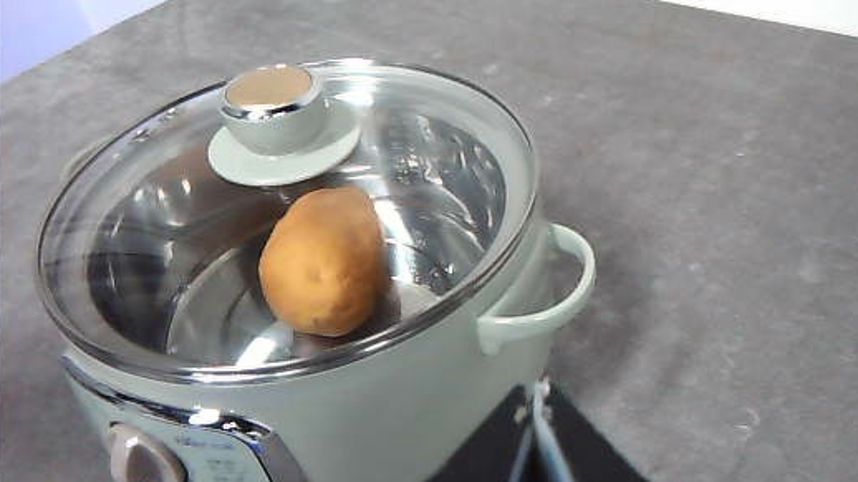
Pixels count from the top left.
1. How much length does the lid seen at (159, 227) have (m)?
My estimate is 0.233 metres.
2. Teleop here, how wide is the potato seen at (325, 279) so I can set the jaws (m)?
Maybe 0.064 metres.
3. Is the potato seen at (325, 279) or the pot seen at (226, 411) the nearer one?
The pot is closer to the camera.
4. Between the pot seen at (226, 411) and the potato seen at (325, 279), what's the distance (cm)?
Estimated: 9.9 centimetres.
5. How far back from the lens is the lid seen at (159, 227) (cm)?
Maybe 40.1 centimetres.
